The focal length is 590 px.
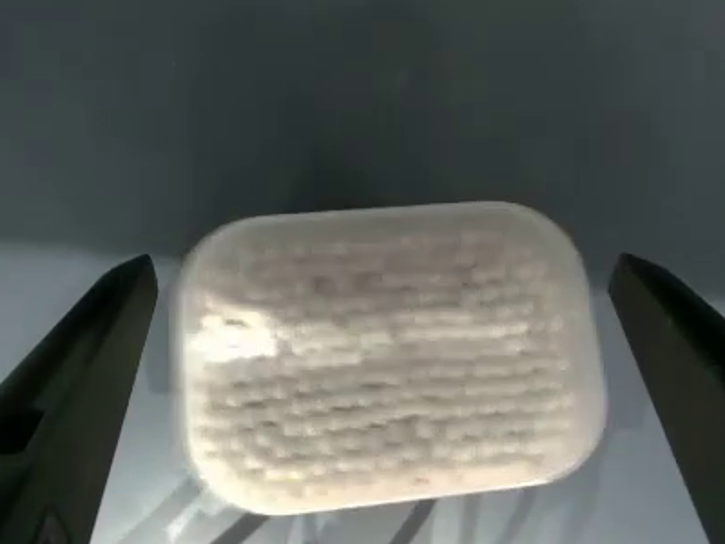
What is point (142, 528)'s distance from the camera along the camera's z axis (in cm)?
18.1

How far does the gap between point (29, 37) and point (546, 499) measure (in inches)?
9.86

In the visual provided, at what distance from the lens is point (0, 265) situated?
20.0 centimetres

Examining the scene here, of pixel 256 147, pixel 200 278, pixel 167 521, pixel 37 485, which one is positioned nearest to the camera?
pixel 37 485

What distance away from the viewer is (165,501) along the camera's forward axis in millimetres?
184

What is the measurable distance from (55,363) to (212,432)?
0.04 meters

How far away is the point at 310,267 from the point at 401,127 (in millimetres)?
125

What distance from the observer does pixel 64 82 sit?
22.0 cm

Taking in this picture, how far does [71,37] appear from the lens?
0.23 m

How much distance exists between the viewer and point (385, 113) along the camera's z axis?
0.23 meters

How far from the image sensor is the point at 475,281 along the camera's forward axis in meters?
0.13

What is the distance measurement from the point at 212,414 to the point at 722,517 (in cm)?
9.0

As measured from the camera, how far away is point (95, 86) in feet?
0.73

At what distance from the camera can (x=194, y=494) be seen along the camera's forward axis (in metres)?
0.19

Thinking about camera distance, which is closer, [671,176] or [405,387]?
[405,387]

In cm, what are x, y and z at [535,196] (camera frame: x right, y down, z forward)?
(6.7, -2.8, 23.2)

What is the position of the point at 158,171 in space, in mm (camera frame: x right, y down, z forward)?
(-73, -36, 216)

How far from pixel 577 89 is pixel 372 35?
0.09 meters

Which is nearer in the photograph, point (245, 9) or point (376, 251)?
point (376, 251)

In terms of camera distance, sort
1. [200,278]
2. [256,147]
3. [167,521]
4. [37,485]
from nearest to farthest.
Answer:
[37,485] → [200,278] → [167,521] → [256,147]

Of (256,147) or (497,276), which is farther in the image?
(256,147)

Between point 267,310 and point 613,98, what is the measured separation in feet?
0.63

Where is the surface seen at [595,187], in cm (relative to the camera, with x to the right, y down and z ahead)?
(9.1, -3.2, 23.6)
